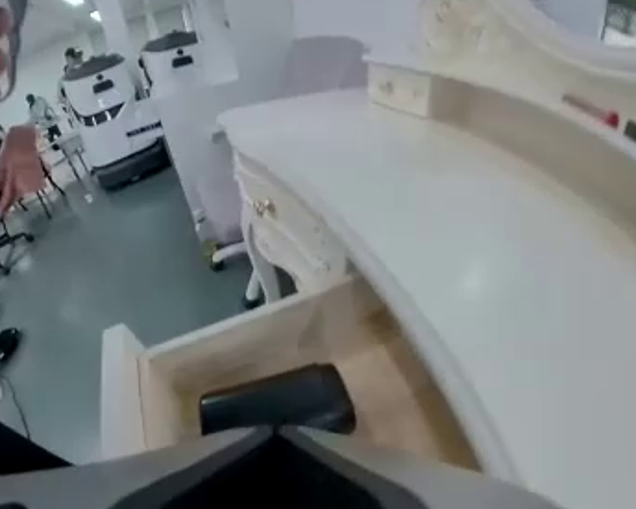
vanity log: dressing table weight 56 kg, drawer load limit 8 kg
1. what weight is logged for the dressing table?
The dressing table is logged at 56 kg.
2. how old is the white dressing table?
can't tell from a photo
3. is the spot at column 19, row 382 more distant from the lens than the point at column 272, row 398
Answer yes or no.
Yes.
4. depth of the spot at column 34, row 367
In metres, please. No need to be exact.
~0.85 m.
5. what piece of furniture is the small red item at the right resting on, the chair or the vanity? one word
vanity
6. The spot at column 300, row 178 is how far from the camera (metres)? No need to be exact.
~0.35 m.
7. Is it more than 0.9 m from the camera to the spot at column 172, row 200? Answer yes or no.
Yes.
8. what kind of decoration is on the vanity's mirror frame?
carved, raised ornament
